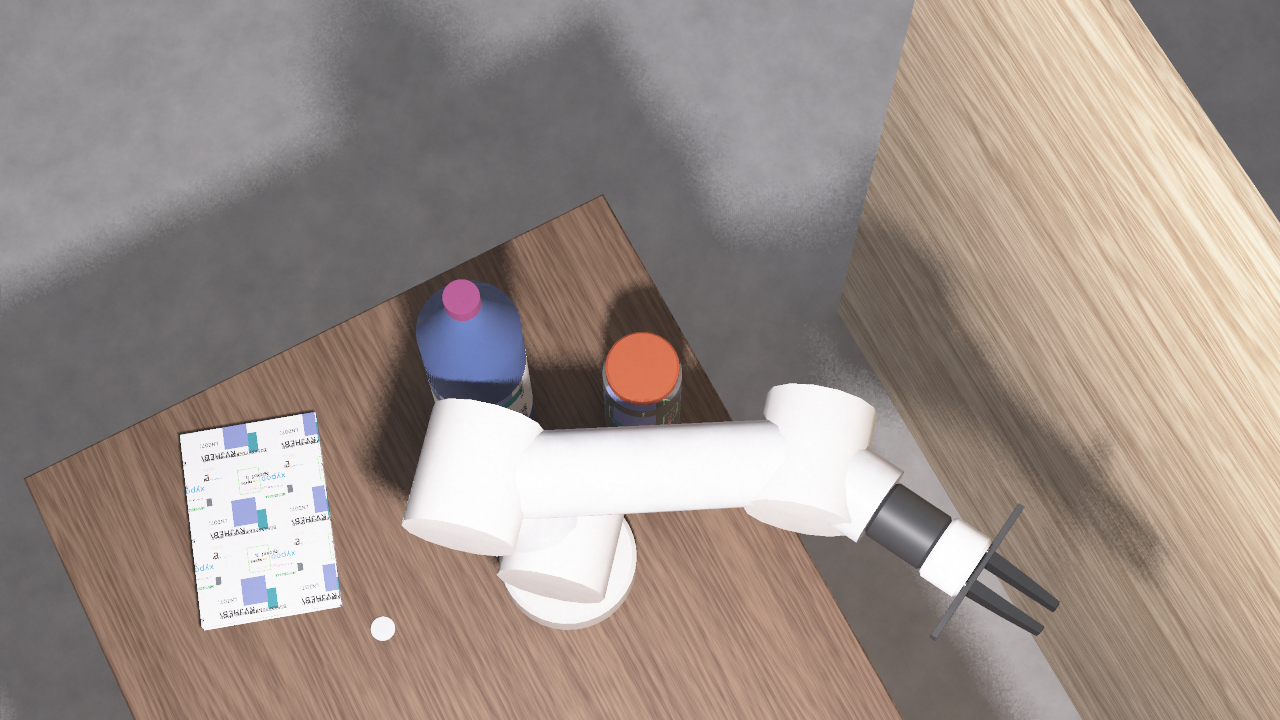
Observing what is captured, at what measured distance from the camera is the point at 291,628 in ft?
6.376

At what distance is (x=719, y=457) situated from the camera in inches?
68.95

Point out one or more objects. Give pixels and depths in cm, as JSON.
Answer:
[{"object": "book", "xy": [260, 521], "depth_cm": 196.4}, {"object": "coin", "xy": [382, 628], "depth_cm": 194.1}]

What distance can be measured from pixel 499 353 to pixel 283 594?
34.7 centimetres

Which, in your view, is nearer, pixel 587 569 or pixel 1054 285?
pixel 587 569

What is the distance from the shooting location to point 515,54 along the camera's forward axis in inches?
118.85

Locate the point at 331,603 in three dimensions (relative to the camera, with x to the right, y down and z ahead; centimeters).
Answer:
(-27.9, 22.0, 194.0)

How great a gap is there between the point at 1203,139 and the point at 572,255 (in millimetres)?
648

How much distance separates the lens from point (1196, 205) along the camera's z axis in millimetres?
1702

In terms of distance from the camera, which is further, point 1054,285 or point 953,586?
point 1054,285

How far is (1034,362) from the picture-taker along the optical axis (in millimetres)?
2243

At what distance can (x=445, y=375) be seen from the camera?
5.827ft

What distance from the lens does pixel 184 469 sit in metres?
1.980

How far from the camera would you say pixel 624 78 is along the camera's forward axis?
3.007 meters

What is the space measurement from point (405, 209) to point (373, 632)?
3.620ft

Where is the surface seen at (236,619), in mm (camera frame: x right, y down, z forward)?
(-364, 234, 1935)

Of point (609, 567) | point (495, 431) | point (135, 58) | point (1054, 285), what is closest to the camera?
point (495, 431)

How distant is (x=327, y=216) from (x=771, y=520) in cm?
129.2
